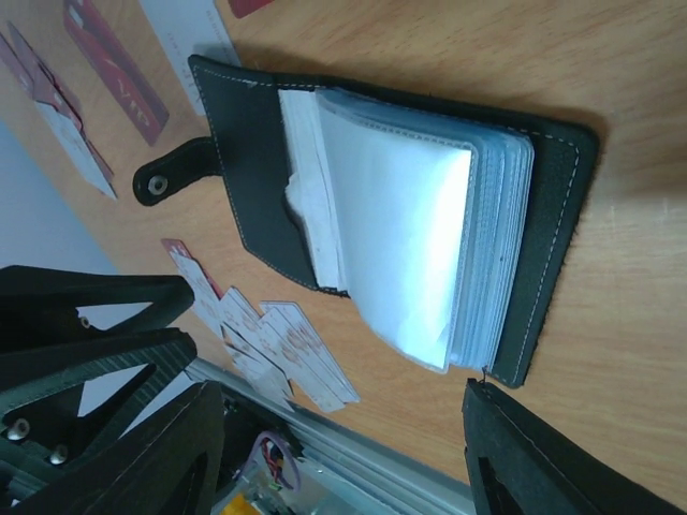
Q1. Which of point 29,297 and point 409,192 is the camera farther from?
(1) point 409,192
(2) point 29,297
A1. 2

Q2. Determine whether point 684,313 is positioned farther from the camera than point 253,200.
(1) Yes
(2) No
A2. 2

Q3. For the log: distance between point 253,200 and point 29,297?
(1) 10.1 centimetres
(2) 5.6 centimetres
A3. 1

Q4. how far between point 684,313 and point 539,252
(1) 3.6 centimetres
(2) 8.6 centimetres
(3) 13.3 centimetres
(4) 5.6 centimetres
A4. 1

Q5. How far is it from point 409,192 over to point 499,252?
(1) 5.7 centimetres
(2) 10.7 centimetres
(3) 1.6 centimetres
(4) 3.1 centimetres
A5. 4

Q6. distance camera point 527,310
(1) 13.1 centimetres
(2) 6.3 centimetres
A6. 1

